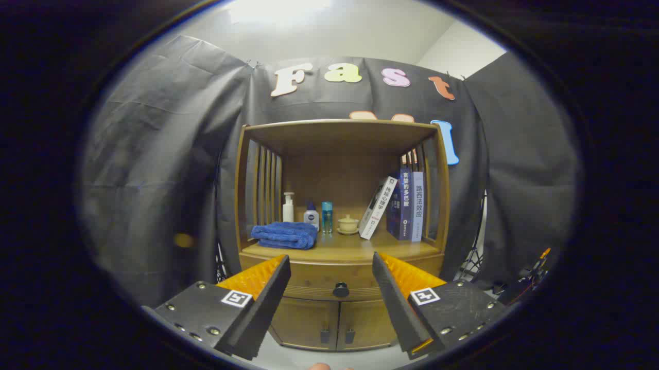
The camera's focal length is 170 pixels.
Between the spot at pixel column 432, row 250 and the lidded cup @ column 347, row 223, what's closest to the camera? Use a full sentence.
Of the spot at pixel column 432, row 250 and the lidded cup @ column 347, row 223, the camera is closer to the spot at pixel column 432, row 250.
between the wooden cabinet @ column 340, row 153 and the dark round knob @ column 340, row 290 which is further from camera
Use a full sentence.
Depth comparison of the wooden cabinet @ column 340, row 153 and the dark round knob @ column 340, row 290: the farther is the wooden cabinet.
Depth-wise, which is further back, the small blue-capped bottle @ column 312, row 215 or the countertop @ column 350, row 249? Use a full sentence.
Between the small blue-capped bottle @ column 312, row 215 and the countertop @ column 350, row 249, the greater distance from the camera belongs to the small blue-capped bottle.
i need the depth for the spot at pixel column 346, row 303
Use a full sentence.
The spot at pixel column 346, row 303 lies at roughly 13.3 inches from the camera.
